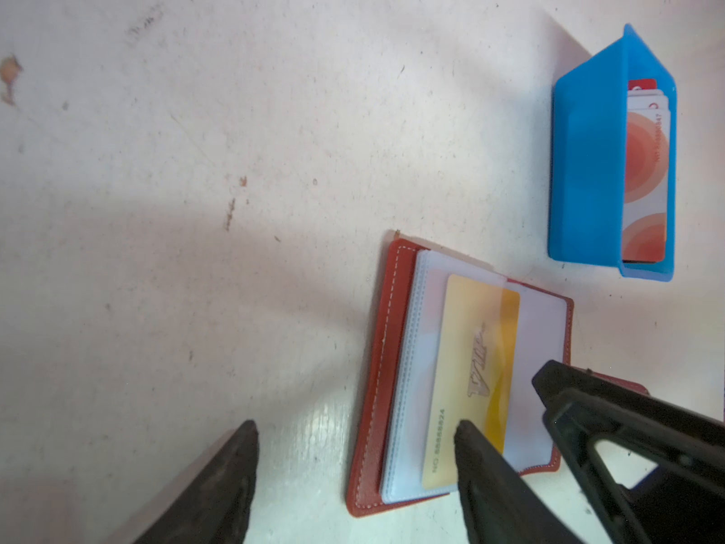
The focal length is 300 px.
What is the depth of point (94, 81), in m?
0.081
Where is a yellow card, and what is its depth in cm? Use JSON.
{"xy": [479, 318], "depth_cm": 14.4}
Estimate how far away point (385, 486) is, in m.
0.119
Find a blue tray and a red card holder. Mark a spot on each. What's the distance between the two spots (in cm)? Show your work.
Blue tray: at (588, 184), depth ~ 17.7 cm
Red card holder: at (364, 503), depth ~ 11.9 cm
Difference across the image ~ 18.6 cm
Depth difference = 17.7 - 11.9 = 5.8 cm
Straight-line distance = sqrt(difference across the image**2 + depth difference**2) = sqrt(18.6**2 + 5.8**2) = 19.5 cm
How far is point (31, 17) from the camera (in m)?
0.075
